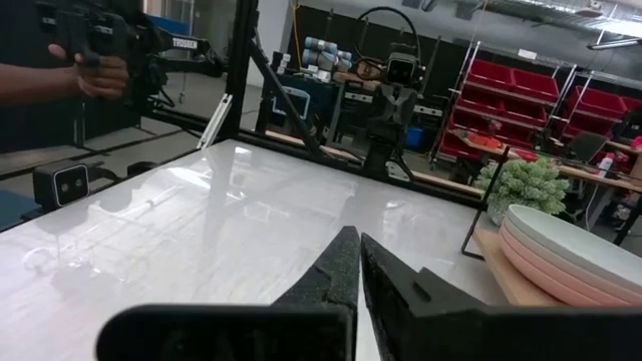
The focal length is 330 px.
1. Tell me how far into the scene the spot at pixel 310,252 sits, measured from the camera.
Approx. 41.1 cm
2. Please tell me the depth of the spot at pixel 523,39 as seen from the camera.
Approx. 372.8 cm
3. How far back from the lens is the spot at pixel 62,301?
Approx. 25.9 cm
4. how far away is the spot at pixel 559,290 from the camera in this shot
Approx. 33.7 cm
